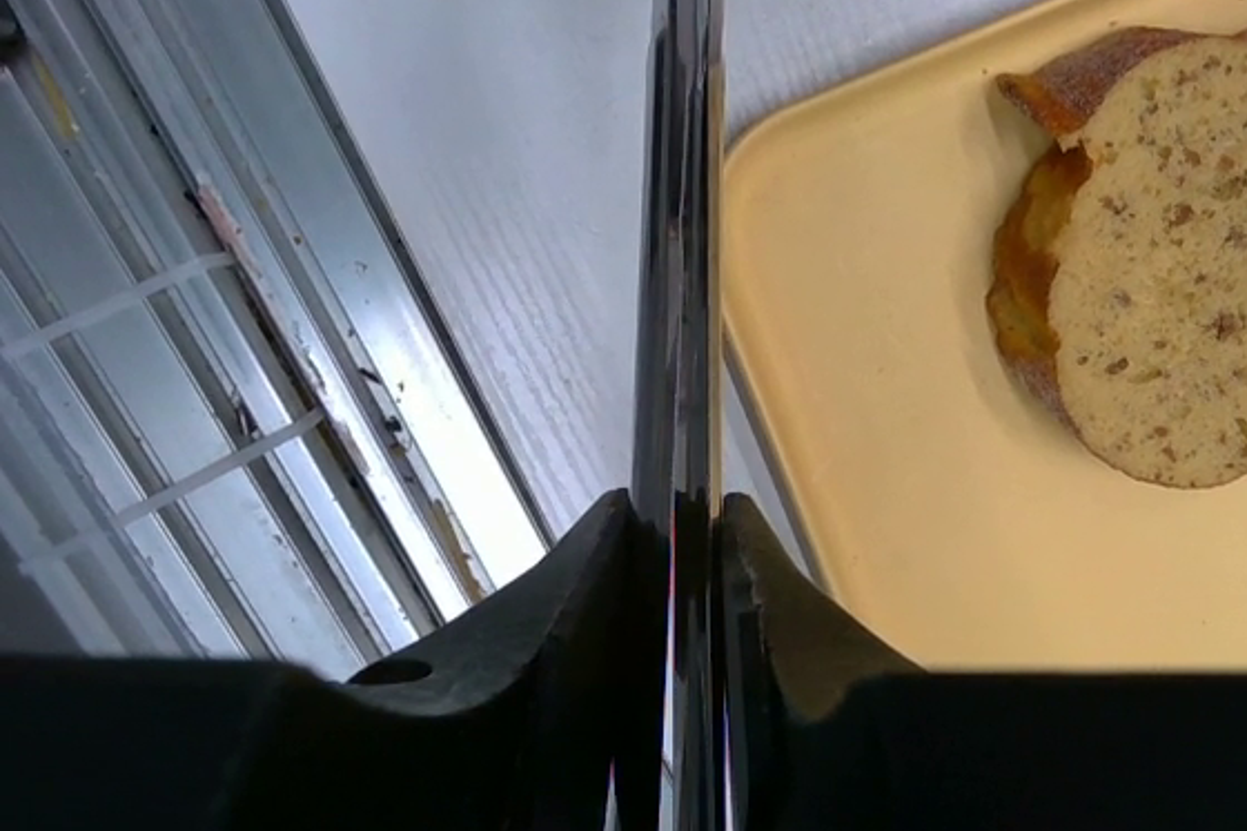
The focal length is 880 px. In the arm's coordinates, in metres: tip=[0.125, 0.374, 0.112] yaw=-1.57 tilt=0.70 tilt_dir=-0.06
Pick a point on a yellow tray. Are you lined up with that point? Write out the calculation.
Yellow tray: pixel (967, 531)
Spot straight below the gripper: (673, 410)
Error right in the image ≈ 0.086 m
Error up in the image ≈ -0.036 m
Image right, in the arm's axes = (cos(yaw), sin(yaw)) = (cos(-1.57), sin(-1.57)) = (0.001, -1.000)
Image up, in the arm's axes = (-sin(yaw), cos(yaw)) = (1.000, 0.001)
Move = error right × image right + error up × image up = 0.086 × (0.001, -1.000) + (-0.036) × (1.000, 0.001) = (-0.036, -0.086) m
Target = tip + move = (0.125, 0.374) + (-0.036, -0.086) = (0.089, 0.288) m
Distance to move = √((-0.036)² + (-0.086)²) = 0.093 m
Lined up (within 0.02 m)? 0.093 ≥ 0.02, so no
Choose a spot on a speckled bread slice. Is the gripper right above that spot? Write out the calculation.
Speckled bread slice: pixel (1181, 241)
Spot straight below the gripper: (673, 410)
Error right in the image ≈ 0.125 m
Error up in the image ≈ 0.047 m
Image right, in the arm's axes = (cos(yaw), sin(yaw)) = (cos(-1.57), sin(-1.57)) = (0.001, -1.000)
Image up, in the arm's axes = (-sin(yaw), cos(yaw)) = (1.000, 0.001)
Move = error right × image right + error up × image up = 0.125 × (0.001, -1.000) + 0.047 × (1.000, 0.001) = (0.047, -0.125) m
Target = tip + move = (0.125, 0.374) + (0.047, -0.125) = (0.172, 0.249) m
Distance to move = √(0.047² + (-0.125)²) = 0.134 m
Lined up (within 0.02 m)? 0.134 ≥ 0.02, so no
